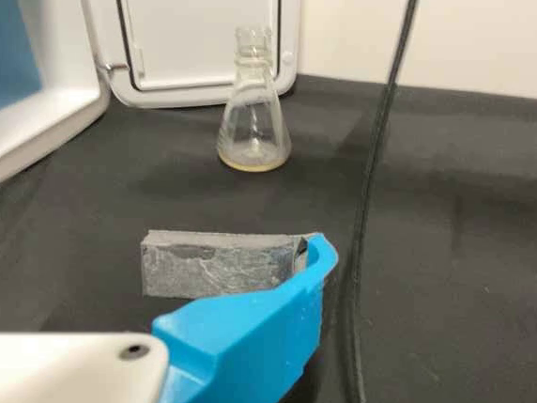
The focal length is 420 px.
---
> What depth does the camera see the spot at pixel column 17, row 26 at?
51.3 cm
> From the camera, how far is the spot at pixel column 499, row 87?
63.6 cm
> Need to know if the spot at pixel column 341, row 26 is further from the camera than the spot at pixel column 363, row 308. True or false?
True
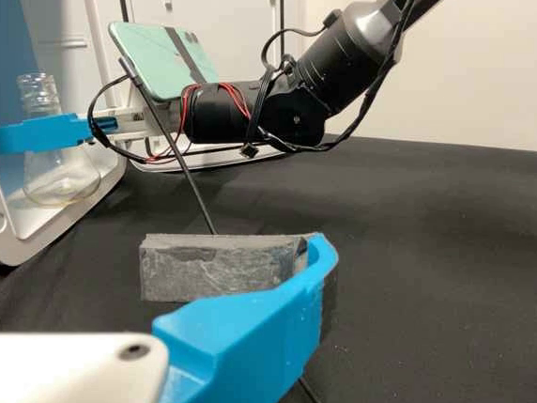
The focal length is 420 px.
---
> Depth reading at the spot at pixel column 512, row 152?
66.1 cm
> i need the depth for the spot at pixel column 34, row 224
44.7 cm
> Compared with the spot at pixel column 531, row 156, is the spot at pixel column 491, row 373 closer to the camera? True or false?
True
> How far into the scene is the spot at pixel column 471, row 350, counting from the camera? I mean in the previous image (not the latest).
24.7 cm
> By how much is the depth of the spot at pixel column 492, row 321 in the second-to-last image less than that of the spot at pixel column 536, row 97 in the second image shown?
36.2 cm
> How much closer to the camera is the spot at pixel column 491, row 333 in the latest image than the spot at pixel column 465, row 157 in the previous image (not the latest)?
13.7 cm
